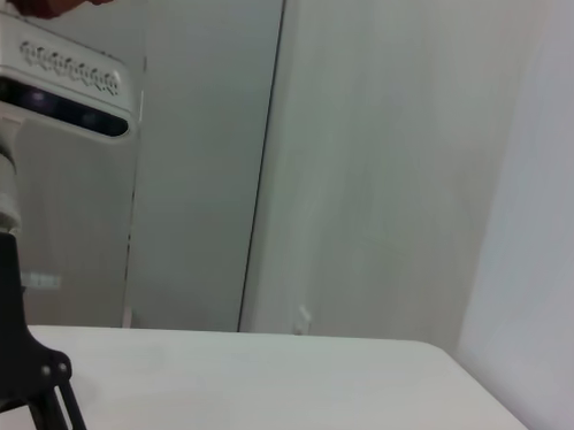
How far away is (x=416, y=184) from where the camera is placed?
908 millimetres

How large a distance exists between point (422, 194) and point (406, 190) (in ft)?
0.143

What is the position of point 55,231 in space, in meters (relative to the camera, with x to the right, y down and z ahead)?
(-0.459, 0.033, 1.374)

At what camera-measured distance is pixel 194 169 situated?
4.610 feet

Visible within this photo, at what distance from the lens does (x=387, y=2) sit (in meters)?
1.018

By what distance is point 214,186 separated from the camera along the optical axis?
1430 millimetres

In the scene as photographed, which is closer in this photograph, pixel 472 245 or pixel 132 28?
pixel 472 245

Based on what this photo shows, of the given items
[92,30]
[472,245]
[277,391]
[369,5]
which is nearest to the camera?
[277,391]

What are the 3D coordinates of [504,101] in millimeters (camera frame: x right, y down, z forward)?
(225, -117, 734)

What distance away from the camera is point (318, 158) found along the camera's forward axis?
121.2 cm

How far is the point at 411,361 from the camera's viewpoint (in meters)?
0.725

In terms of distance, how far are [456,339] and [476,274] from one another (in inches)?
3.25

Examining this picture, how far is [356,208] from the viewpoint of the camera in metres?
1.067

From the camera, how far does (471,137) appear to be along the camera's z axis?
2.614 ft

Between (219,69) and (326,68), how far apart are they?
0.263m

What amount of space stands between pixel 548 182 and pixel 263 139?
0.854m

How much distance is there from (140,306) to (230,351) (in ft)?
2.777

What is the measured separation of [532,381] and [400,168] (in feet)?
1.236

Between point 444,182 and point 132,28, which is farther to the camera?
point 132,28

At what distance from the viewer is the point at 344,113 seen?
44.39 inches

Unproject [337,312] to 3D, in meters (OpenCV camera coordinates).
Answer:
(0.081, 0.155, 1.113)

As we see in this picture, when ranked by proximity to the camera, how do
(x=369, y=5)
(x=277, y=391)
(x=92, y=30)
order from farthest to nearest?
(x=92, y=30) → (x=369, y=5) → (x=277, y=391)

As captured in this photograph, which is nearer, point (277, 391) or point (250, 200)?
point (277, 391)
